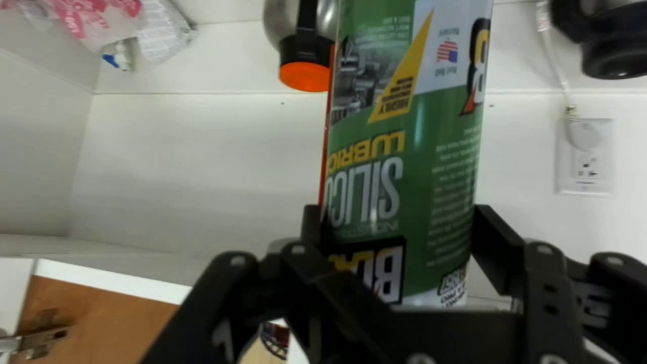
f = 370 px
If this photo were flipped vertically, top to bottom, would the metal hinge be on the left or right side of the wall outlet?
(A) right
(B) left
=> B
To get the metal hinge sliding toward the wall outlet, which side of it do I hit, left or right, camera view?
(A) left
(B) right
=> A
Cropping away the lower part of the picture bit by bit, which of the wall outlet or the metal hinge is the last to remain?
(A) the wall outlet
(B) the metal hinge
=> A
